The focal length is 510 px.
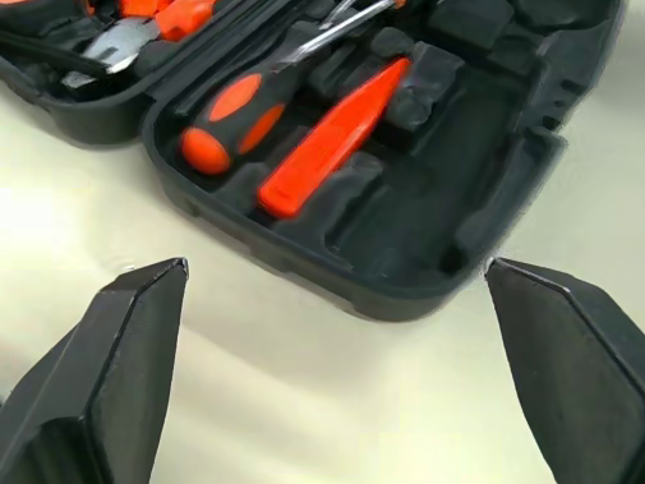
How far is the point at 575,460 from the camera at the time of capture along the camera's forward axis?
0.241ft

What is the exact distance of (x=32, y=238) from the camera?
18.9 centimetres

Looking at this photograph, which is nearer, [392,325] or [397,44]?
[392,325]

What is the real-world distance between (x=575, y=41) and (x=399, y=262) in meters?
0.155

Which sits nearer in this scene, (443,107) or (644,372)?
(644,372)

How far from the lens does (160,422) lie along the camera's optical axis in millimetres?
82

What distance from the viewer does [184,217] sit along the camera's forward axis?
20.1cm

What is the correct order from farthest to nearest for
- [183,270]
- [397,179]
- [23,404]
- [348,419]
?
[397,179] > [348,419] > [183,270] > [23,404]

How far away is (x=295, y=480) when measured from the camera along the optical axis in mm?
152

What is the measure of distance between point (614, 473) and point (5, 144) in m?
0.242

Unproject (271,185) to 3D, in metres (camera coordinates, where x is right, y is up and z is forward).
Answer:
(-0.019, 0.020, 0.185)

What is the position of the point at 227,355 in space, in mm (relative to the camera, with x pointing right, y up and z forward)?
(-33, -39, 172)

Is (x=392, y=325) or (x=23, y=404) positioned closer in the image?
(x=23, y=404)

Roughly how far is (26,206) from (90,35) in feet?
0.277

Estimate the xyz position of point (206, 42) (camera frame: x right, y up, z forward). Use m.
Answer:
(-0.051, 0.087, 0.218)

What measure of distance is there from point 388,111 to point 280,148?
0.164 ft

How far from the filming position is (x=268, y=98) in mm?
207

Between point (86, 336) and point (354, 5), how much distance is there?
0.234m

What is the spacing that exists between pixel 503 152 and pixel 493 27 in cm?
8.3

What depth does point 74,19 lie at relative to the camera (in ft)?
0.730

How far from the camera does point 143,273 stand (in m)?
0.086

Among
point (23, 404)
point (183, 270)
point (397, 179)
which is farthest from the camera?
point (397, 179)

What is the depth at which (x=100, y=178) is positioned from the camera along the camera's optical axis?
20.7 cm
